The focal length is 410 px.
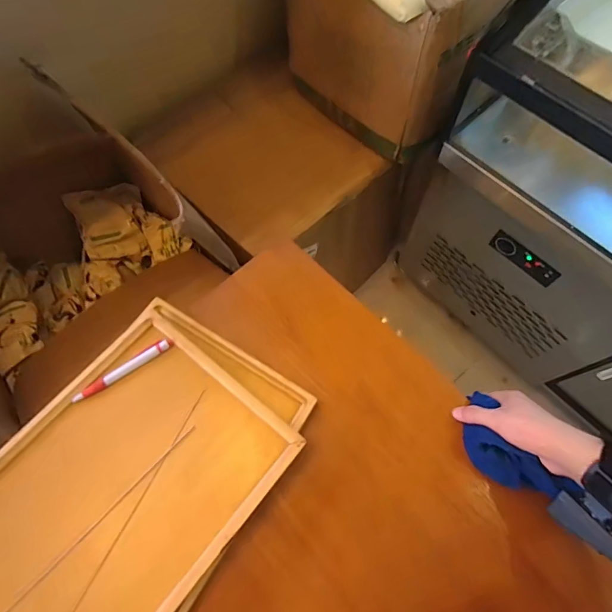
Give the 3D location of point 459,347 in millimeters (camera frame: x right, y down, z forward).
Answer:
(507, 138, 1344)

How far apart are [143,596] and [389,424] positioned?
33.1cm

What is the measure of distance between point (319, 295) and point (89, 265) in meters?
0.658

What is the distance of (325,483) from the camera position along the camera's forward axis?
0.489 m

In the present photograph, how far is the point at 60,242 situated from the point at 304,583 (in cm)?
93.1

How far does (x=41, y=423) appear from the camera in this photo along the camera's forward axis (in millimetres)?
481

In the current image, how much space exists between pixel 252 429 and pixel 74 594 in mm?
239

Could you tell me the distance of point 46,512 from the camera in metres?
0.469

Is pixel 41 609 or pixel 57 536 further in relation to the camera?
pixel 57 536

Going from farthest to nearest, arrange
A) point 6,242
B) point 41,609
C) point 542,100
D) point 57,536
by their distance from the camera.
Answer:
point 6,242 > point 542,100 > point 57,536 > point 41,609

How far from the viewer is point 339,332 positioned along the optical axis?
54.9cm

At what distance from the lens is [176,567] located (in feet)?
1.483

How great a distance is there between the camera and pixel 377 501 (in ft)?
1.587

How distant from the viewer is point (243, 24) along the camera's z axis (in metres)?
1.095

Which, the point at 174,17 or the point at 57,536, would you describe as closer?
the point at 57,536

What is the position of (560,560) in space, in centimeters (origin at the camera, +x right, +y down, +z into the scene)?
(28.4, 28.4, 45.5)

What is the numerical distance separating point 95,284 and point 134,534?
54.2cm

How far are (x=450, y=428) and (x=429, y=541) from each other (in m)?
0.130

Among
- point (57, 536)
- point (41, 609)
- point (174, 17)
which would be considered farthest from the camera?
point (174, 17)

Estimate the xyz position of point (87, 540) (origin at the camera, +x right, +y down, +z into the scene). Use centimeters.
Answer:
(-23.5, 25.3, 43.9)

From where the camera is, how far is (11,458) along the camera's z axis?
1.504 feet

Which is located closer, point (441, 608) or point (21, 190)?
point (441, 608)

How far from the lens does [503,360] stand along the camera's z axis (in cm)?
123.3
